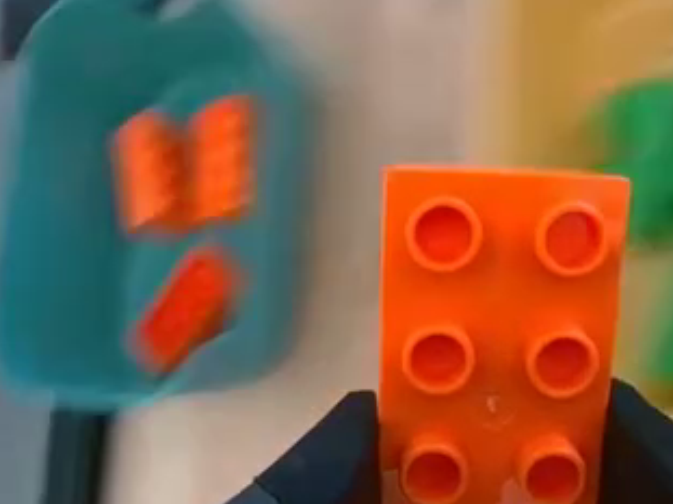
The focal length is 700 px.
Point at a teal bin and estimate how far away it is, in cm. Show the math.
Location: (150, 42)
Edge pixels: (11, 180), (305, 197)
Size in the image = √((305 − 11)² + (197 − 180)²) = 294 px
Actual size ≈ 15.5 cm
Depth = focal length × actual size ÷ size in the image = 700 × 15.5 ÷ 294 = 36.9 cm
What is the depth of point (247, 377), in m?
0.348
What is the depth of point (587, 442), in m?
0.095
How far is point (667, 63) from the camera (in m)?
0.296
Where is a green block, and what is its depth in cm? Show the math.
Location: (654, 109)
Edge pixels: (650, 81), (650, 241)
Size in the image = 241 − 81 = 160 px
Actual size ≈ 6.2 cm
Depth = focal length × actual size ÷ size in the image = 700 × 6.2 ÷ 160 = 27.1 cm
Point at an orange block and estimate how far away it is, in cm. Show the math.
Location: (500, 239)
Edge pixels: (379, 386), (606, 394)
Size in the image = √((606 − 379)² + (394 − 386)²) = 227 px
Actual size ≈ 3.1 cm
Depth = focal length × actual size ÷ size in the image = 700 × 3.1 ÷ 227 = 9.6 cm
